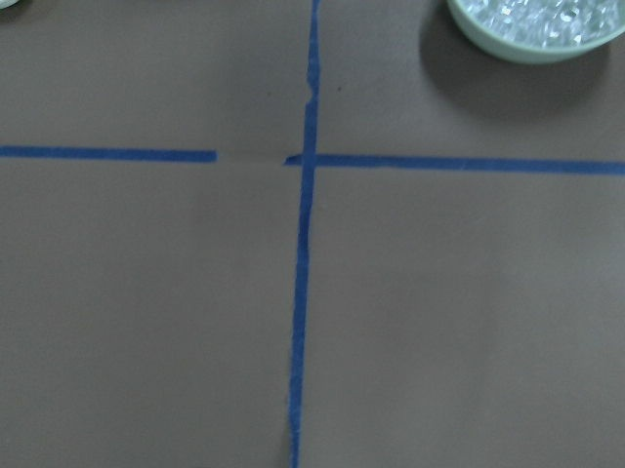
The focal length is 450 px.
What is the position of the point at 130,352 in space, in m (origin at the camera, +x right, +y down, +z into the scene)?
(-0.140, 0.092, 0.344)

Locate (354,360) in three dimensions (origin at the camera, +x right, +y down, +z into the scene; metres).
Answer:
(0.030, 0.092, 0.326)

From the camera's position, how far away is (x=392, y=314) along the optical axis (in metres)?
0.327

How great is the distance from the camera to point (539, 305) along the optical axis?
317mm

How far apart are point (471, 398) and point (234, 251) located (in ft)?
0.657

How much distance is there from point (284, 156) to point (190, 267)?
11.1 centimetres

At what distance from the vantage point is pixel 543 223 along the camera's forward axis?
322mm

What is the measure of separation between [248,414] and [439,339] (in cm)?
14.9

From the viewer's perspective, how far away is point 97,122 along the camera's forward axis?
365 mm

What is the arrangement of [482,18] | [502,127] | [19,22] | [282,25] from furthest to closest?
[19,22] → [282,25] → [502,127] → [482,18]

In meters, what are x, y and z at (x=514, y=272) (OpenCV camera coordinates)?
(0.142, 0.028, 0.321)

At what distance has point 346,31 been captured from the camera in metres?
0.350

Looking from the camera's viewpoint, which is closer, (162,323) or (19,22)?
(162,323)

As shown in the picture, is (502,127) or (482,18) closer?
(482,18)

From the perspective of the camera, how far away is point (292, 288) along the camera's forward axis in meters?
0.336

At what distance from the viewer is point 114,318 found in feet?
1.141

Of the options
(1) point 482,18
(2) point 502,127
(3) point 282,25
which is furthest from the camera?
(3) point 282,25

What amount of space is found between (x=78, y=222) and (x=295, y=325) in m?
0.191

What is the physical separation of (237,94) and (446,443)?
11.83 inches

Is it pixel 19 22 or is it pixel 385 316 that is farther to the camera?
pixel 19 22

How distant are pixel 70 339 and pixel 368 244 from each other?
0.241 meters

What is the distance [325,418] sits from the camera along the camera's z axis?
1.064 ft

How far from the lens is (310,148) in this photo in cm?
34.4
